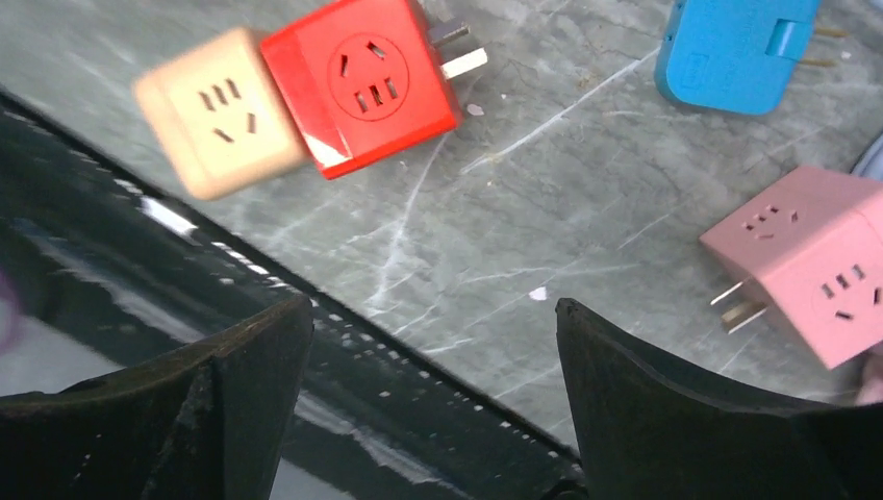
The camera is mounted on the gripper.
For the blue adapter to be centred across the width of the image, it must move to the left.
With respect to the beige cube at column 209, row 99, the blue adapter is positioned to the right in the frame.
